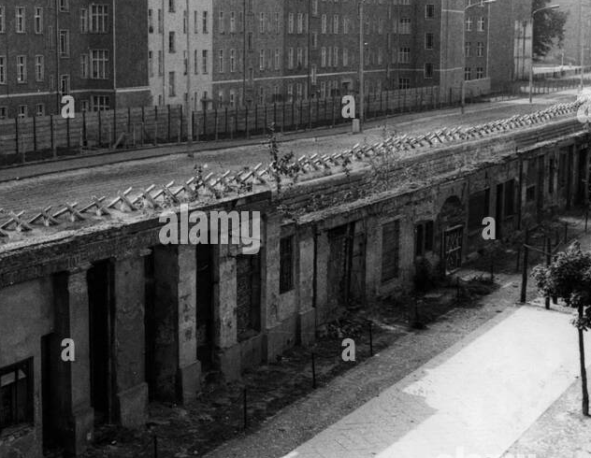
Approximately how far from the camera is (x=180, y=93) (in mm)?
75981

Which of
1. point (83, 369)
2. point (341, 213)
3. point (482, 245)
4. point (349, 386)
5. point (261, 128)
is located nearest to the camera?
point (83, 369)

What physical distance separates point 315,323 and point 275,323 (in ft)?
8.72

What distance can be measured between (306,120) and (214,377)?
1640 inches

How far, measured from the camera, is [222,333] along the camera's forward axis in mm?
30321

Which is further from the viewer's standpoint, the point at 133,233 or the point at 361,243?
the point at 361,243

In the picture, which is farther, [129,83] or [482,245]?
[129,83]

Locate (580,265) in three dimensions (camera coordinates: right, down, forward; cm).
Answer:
(654, 86, 2822)

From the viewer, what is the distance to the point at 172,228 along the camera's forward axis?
27.9 meters

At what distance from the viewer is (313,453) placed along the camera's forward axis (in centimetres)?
2534

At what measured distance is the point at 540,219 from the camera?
56.7 meters

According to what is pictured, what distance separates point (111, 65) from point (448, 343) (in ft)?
134

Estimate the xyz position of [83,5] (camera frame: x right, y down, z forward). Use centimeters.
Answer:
(-1243, -1314, 7032)

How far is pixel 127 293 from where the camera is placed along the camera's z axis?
86.9 ft

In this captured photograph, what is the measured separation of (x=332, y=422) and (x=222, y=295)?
470cm

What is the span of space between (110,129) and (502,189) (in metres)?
17.1

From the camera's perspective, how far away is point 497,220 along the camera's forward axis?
51.3 meters

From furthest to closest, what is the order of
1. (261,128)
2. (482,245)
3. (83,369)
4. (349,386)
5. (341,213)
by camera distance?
(261,128), (482,245), (341,213), (349,386), (83,369)

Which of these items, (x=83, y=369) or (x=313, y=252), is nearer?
(x=83, y=369)

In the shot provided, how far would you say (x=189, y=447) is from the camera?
25544 millimetres

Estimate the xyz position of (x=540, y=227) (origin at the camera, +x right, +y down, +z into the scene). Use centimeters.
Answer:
(1093, -4, 5487)

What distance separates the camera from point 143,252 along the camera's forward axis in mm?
27041

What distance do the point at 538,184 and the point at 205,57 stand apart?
29.6 metres
